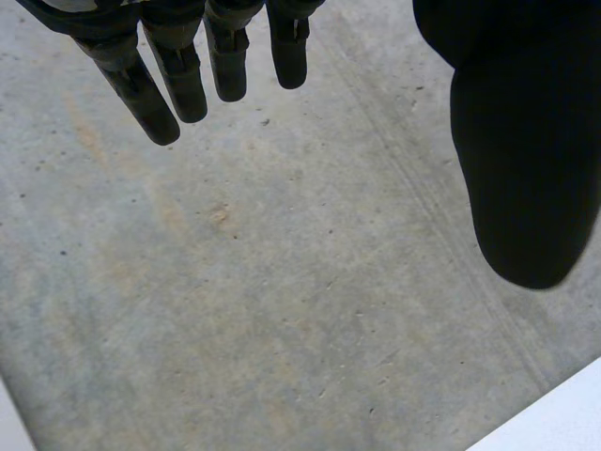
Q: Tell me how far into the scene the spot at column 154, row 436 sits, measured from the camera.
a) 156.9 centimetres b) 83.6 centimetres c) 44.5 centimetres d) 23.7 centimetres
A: c)
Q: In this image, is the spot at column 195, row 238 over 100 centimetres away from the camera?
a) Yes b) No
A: b)
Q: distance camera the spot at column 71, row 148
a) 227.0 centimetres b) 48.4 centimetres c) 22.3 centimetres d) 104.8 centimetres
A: b)
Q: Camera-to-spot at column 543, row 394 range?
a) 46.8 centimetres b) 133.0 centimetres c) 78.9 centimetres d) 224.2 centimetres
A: a)
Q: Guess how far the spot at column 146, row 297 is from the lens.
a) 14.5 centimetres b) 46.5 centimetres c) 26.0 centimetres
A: b)
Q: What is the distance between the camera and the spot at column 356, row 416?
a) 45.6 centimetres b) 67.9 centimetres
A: a)
